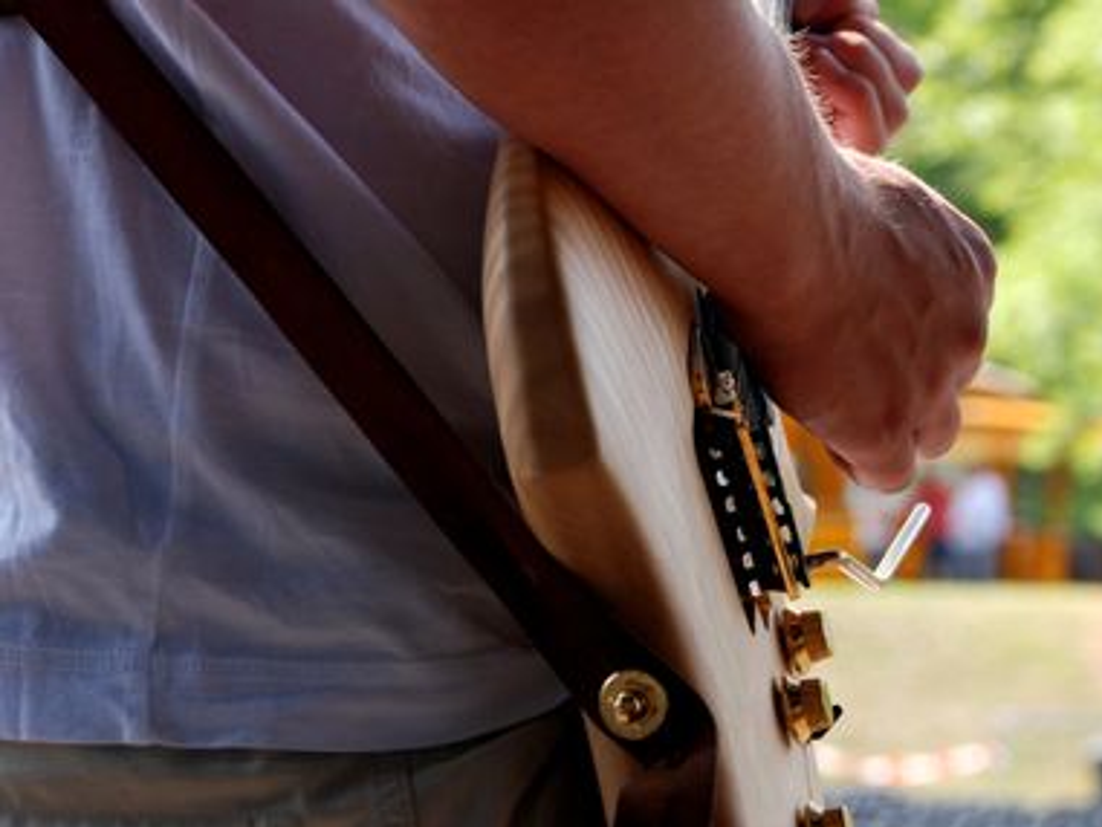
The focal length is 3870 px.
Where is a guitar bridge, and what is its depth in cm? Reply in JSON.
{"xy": [741, 466], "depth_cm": 109.3}
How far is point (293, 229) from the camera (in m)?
1.053
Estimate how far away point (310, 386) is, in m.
1.057
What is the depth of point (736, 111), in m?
1.014
